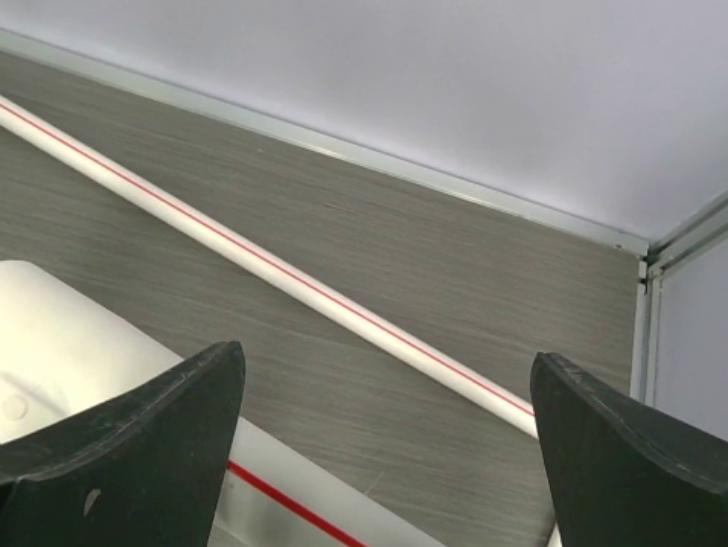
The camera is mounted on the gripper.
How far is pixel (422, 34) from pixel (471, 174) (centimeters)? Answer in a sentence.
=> The distance is about 18.9 cm.
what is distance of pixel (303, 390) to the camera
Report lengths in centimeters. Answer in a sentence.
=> The camera is 54.5 cm from pixel (303, 390).
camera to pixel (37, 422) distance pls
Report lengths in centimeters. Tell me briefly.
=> 13.7 cm from the camera.
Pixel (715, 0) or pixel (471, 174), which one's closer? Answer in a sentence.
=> Pixel (715, 0) is nearer.
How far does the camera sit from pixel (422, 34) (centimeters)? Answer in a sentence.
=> The depth is 52.1 cm.
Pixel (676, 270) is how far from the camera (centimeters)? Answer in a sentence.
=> The camera is 66.3 cm from pixel (676, 270).
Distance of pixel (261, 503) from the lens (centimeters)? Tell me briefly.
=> Around 14.0 cm.
